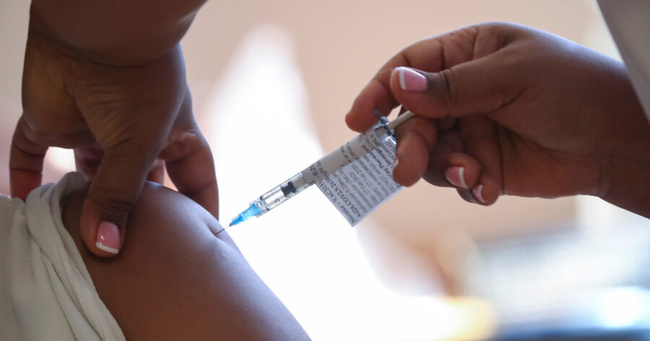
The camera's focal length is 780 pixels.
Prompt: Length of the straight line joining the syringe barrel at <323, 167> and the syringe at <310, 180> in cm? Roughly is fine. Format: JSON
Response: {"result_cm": 1}

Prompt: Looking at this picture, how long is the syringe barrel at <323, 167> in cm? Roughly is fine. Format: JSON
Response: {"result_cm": 7}

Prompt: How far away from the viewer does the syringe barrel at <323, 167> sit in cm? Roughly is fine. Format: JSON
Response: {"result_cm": 34}

